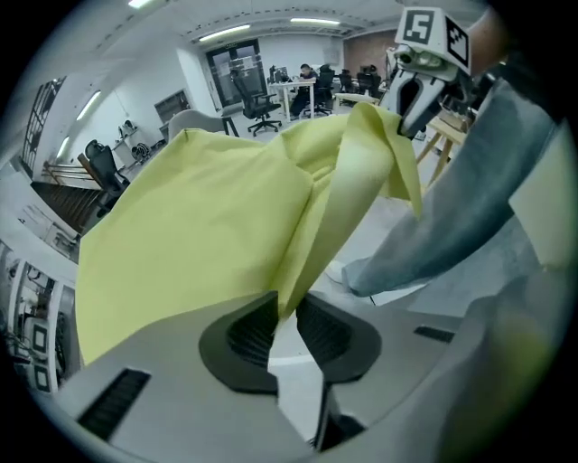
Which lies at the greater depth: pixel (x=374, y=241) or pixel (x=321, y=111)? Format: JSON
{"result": "pixel (x=321, y=111)"}
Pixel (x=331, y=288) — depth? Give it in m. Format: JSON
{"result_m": 0.69}
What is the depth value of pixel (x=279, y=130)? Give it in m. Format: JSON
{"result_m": 2.09}
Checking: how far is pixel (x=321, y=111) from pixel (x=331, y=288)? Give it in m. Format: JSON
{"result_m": 3.39}
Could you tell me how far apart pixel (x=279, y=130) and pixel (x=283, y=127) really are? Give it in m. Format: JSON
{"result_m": 0.13}
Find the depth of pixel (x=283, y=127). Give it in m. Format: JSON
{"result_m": 2.14}
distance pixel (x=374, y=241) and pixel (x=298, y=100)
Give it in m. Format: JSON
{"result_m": 2.98}
